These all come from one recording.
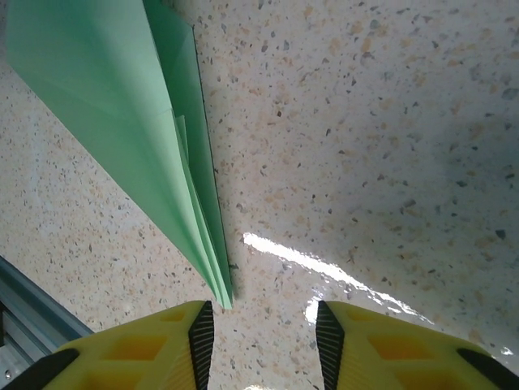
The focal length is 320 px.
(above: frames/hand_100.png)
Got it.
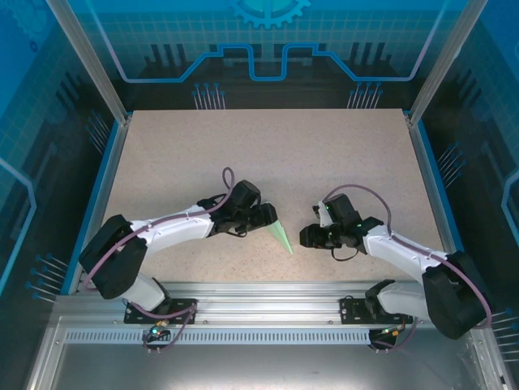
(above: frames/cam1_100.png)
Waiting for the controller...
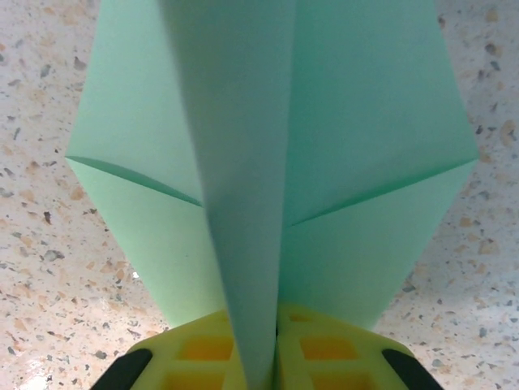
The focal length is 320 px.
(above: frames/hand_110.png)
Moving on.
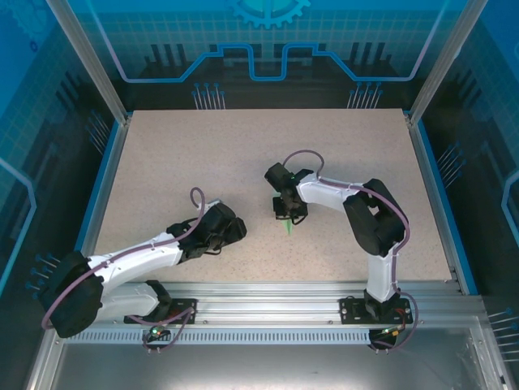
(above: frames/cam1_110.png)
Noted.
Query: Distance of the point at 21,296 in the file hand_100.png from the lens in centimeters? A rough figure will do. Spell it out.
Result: thirty centimetres
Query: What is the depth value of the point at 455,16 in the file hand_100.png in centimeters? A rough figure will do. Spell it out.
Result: nine centimetres
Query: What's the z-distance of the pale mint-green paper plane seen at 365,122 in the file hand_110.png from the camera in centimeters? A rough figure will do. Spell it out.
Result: eight centimetres
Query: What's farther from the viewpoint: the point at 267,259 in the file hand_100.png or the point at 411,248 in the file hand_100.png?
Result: the point at 267,259 in the file hand_100.png
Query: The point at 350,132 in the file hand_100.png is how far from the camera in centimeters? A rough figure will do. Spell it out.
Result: eleven centimetres
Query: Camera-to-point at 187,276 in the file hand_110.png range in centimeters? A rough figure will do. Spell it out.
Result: ten centimetres
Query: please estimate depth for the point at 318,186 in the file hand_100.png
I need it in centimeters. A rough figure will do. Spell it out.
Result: twelve centimetres
